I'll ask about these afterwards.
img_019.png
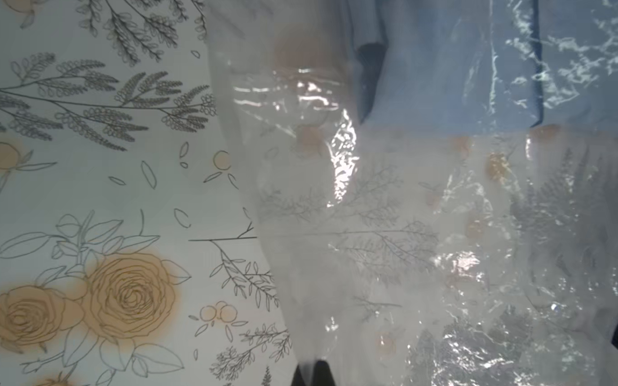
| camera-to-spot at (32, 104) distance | 128 mm |
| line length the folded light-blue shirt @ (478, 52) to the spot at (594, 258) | 218 mm |
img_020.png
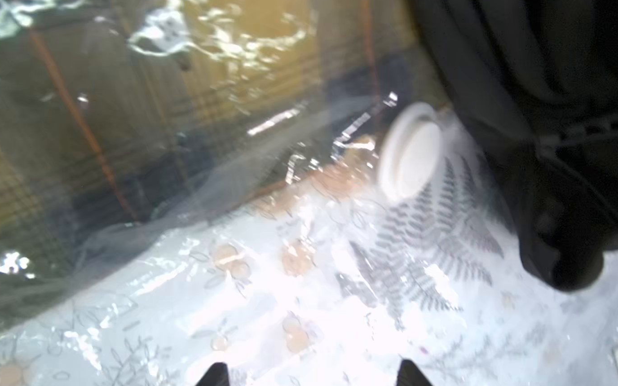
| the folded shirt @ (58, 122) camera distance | 105 mm |
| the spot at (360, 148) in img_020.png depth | 174 mm |
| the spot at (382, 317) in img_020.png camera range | 185 mm |
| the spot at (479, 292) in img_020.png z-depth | 207 mm |
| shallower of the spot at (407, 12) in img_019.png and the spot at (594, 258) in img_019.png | the spot at (407, 12) in img_019.png |
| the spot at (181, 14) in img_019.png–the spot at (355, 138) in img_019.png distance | 104 mm |
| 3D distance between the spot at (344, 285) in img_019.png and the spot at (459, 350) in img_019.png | 109 mm |
